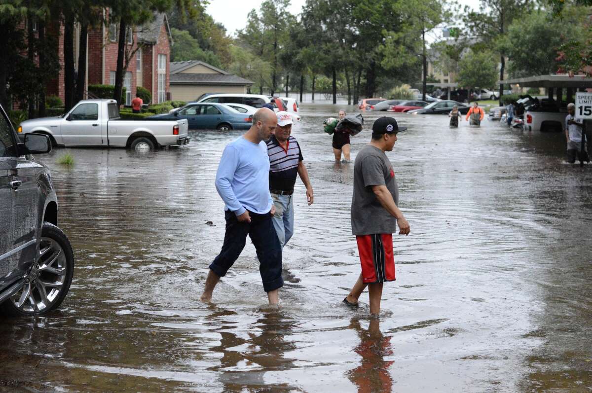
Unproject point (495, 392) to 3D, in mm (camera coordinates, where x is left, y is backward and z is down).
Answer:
(-1203, -5031, 1180)

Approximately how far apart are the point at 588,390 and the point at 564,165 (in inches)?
683

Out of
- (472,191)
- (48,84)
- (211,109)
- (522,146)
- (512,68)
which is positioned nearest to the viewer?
(472,191)

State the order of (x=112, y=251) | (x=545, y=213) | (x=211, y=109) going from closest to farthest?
1. (x=112, y=251)
2. (x=545, y=213)
3. (x=211, y=109)

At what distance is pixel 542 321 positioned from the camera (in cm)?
676

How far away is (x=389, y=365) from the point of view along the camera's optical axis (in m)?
5.59

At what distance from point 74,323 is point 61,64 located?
34144mm

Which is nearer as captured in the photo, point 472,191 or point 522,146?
point 472,191

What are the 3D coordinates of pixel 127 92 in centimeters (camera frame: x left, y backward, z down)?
(1059, -5234, -653)

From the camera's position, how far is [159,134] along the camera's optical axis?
24.6 meters

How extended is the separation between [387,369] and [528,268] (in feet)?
12.4

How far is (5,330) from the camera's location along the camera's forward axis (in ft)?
20.2

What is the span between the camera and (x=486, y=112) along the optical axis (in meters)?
65.8

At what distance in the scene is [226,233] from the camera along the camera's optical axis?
7148mm

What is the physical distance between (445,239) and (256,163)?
423 centimetres

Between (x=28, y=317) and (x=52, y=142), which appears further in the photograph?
(x=52, y=142)

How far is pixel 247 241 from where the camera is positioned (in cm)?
1039

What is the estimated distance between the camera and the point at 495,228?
11430 mm

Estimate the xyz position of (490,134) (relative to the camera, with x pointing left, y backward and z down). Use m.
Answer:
(-8.31, -35.72, -2.64)

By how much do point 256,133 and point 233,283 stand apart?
1.83 meters

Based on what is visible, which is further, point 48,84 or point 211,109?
point 48,84

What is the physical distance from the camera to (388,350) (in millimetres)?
5945

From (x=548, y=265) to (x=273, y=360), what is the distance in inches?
172
